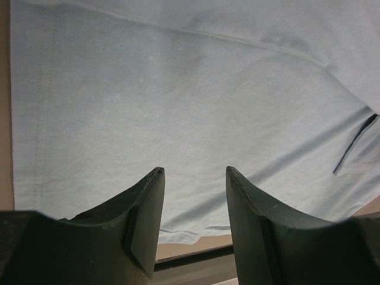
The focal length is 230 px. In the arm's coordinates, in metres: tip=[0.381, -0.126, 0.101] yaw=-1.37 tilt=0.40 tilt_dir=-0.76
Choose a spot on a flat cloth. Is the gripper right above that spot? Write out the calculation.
Flat cloth: pixel (178, 89)
Spot straight below the gripper: (164, 111)
Error right in the picture ≈ 0.014 m
Error up in the picture ≈ 0.020 m
Picture right, in the arm's axes = (cos(yaw), sin(yaw)) = (cos(-1.37), sin(-1.37)) = (0.199, -0.980)
Picture up, in the arm's axes = (-sin(yaw), cos(yaw)) = (0.980, 0.199)
Move = error right · picture right + error up · picture up = 0.014 · (0.199, -0.980) + 0.020 · (0.980, 0.199) = (0.022, -0.010) m
New position = tip + move = (0.381, -0.126) + (0.022, -0.010) = (0.403, -0.136) m
Distance to move = √(0.022² + (-0.010)²) = 0.024 m
Lined up (within 0.02 m)? 0.024 ≥ 0.02, so no
